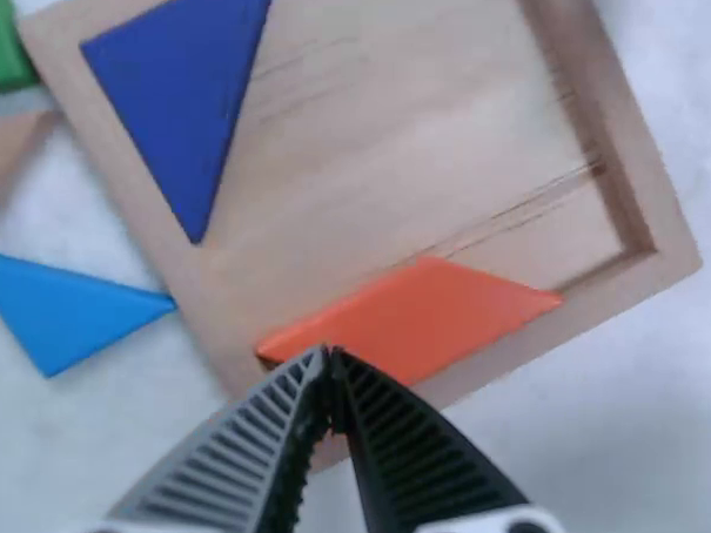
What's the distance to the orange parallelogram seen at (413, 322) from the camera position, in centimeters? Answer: Maybe 12.8 centimeters.
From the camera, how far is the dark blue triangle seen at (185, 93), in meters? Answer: 0.118 meters from the camera.
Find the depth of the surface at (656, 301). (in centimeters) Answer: 13.6 centimeters from the camera.
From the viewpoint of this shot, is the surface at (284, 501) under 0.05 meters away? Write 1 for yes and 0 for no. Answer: 0
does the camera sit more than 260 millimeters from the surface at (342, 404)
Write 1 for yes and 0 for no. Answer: 0
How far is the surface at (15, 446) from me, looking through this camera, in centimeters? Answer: 13.3 centimeters, roughly.
